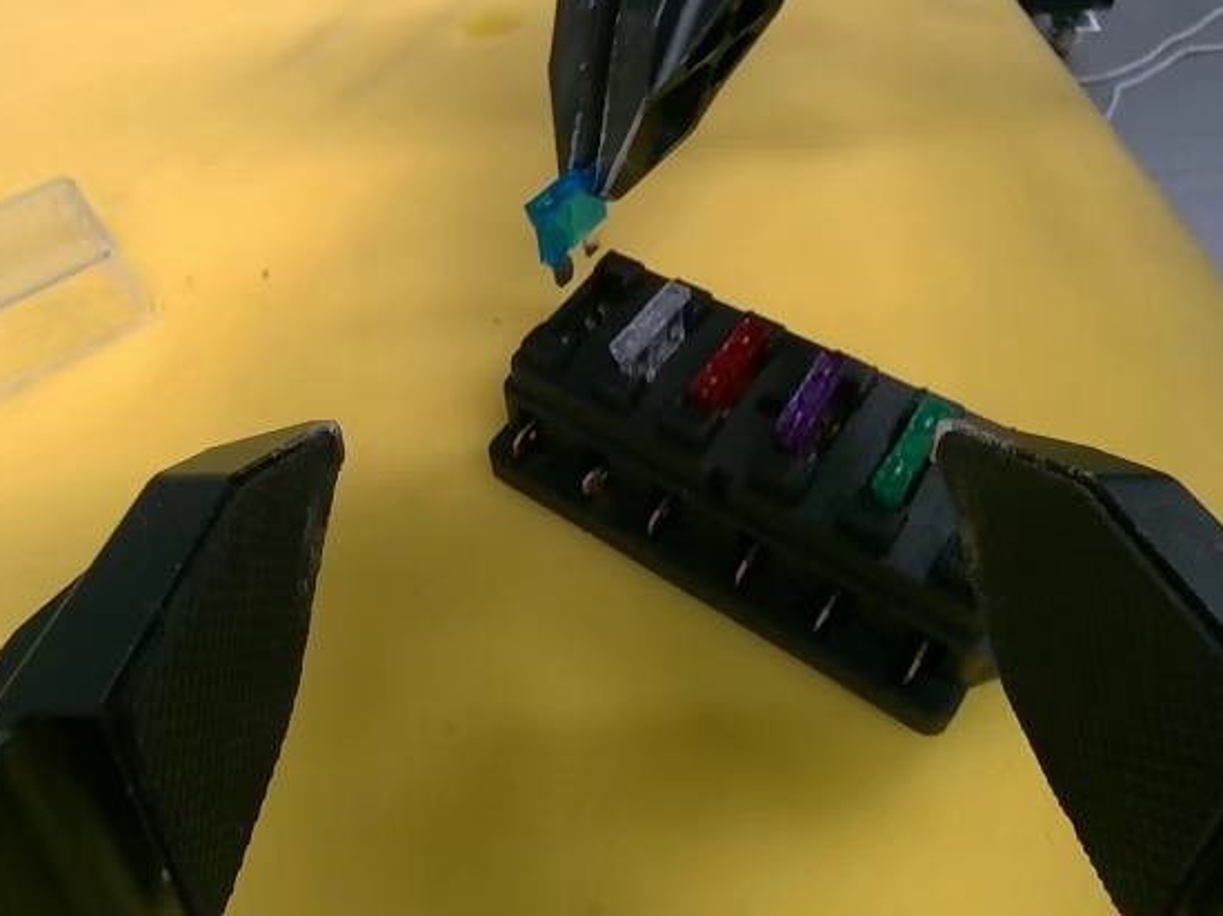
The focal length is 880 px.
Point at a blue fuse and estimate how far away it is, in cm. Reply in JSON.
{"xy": [568, 210], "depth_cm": 14.4}
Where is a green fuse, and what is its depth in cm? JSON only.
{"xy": [899, 470], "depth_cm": 14.0}
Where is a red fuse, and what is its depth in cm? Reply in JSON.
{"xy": [721, 381], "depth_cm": 15.5}
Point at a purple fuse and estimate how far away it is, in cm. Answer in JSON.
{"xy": [801, 425], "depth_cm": 14.7}
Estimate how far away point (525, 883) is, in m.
0.126
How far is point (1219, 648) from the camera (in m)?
0.060
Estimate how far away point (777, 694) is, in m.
0.146
